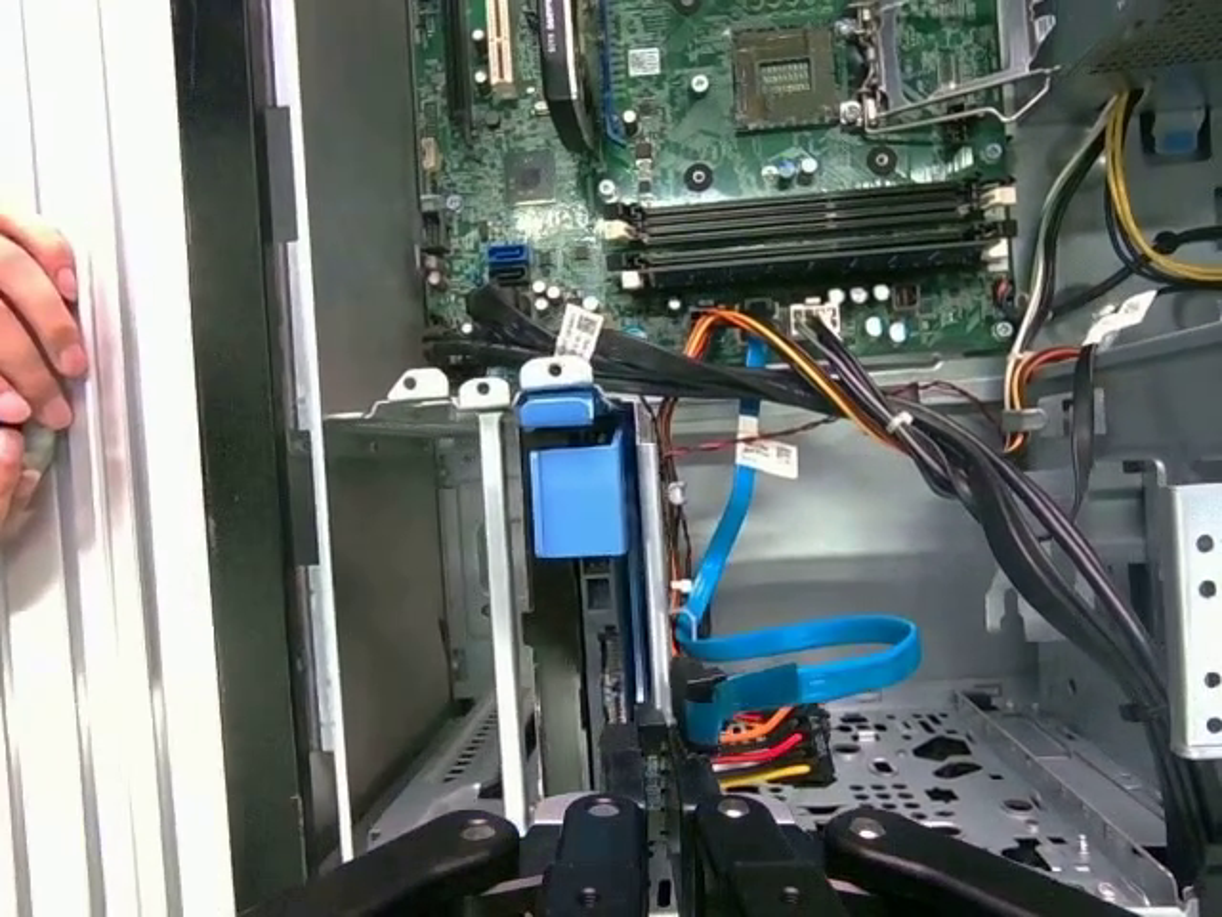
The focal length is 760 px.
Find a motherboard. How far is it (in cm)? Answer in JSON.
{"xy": [646, 163], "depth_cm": 32.1}
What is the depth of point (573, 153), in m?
0.324
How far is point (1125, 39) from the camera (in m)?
0.252
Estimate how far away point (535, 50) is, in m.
0.323
